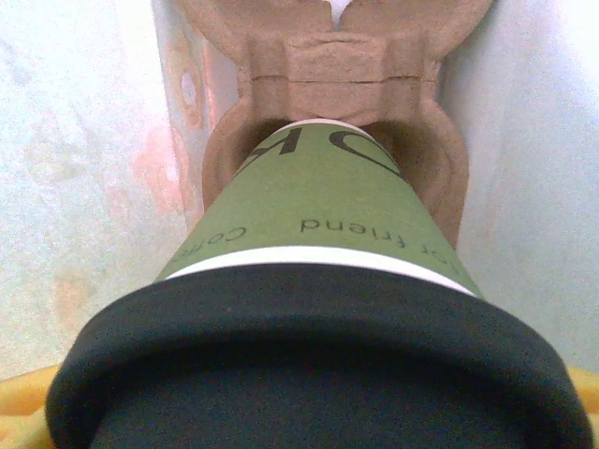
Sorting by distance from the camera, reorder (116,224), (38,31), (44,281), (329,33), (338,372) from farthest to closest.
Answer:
1. (44,281)
2. (116,224)
3. (38,31)
4. (329,33)
5. (338,372)

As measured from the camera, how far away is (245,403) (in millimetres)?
48

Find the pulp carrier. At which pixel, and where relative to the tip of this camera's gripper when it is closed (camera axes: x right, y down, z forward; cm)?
[337,56], offset (1.3, -10.4, 5.4)

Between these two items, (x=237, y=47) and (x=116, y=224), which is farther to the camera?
(x=116, y=224)

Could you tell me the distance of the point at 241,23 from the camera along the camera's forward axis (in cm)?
14.5

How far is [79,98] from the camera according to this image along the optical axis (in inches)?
7.09

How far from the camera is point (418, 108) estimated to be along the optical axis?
0.156m

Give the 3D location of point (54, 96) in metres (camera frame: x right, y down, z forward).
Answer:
(-0.123, -0.066, 0.181)

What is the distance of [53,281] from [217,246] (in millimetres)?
221

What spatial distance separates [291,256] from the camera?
0.060 m

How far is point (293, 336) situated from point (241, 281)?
12 mm

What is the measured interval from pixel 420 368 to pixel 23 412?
72 millimetres

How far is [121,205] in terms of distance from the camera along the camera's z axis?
20.6cm

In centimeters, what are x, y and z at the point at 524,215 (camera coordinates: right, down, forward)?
(11.6, -0.7, 18.8)

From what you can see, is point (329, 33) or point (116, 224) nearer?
point (329, 33)

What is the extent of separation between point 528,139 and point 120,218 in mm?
217

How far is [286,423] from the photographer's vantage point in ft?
0.150

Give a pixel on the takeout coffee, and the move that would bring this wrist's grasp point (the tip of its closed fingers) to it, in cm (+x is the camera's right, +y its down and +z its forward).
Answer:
[318, 196], offset (0.2, -4.1, -1.3)

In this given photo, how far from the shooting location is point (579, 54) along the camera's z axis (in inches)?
5.92
